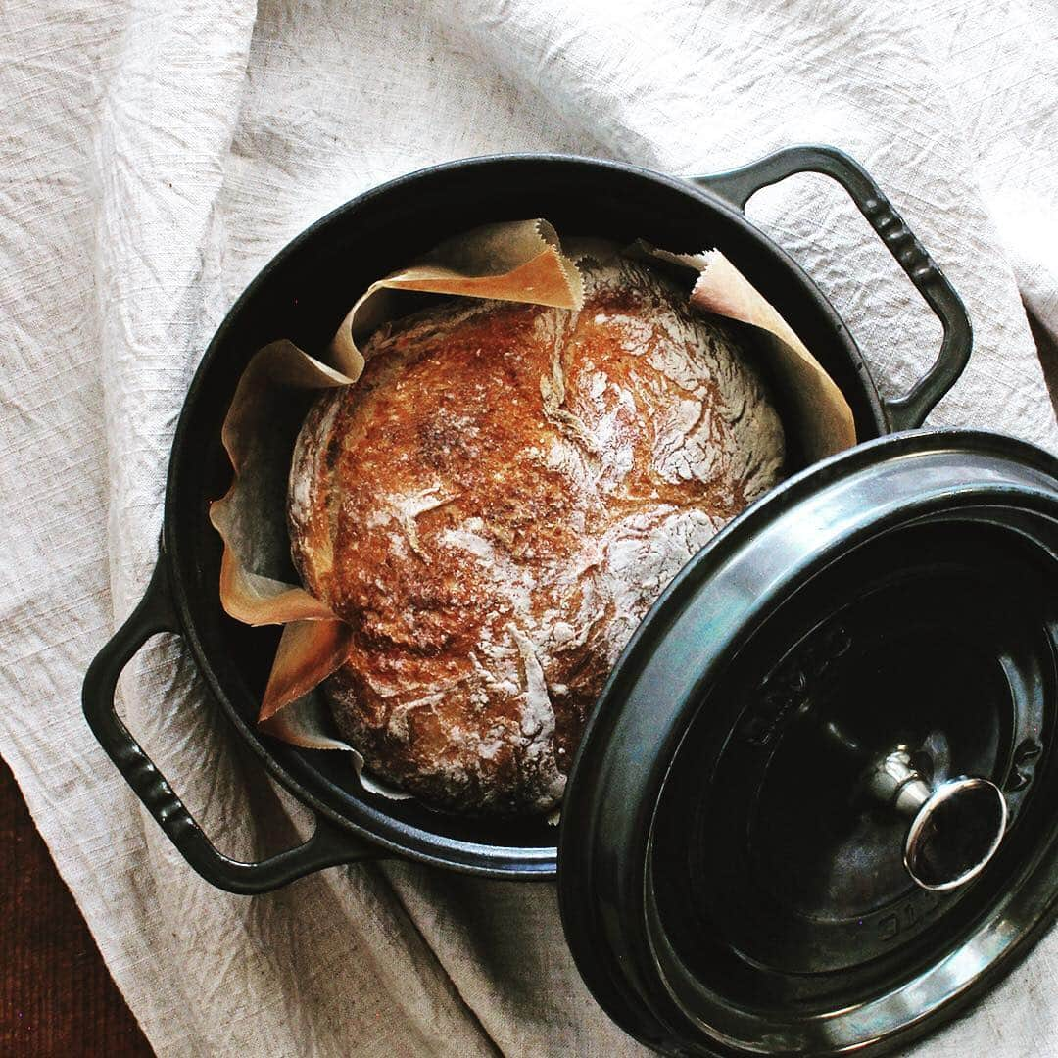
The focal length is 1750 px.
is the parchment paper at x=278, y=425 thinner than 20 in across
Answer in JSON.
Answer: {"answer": true}
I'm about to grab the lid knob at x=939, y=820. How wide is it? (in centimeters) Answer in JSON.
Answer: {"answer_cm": 3}
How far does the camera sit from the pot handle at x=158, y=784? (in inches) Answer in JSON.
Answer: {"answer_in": 22}
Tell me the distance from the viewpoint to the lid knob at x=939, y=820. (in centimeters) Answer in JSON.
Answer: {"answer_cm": 53}
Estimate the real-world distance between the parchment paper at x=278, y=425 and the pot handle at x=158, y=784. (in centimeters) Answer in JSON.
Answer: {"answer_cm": 13}
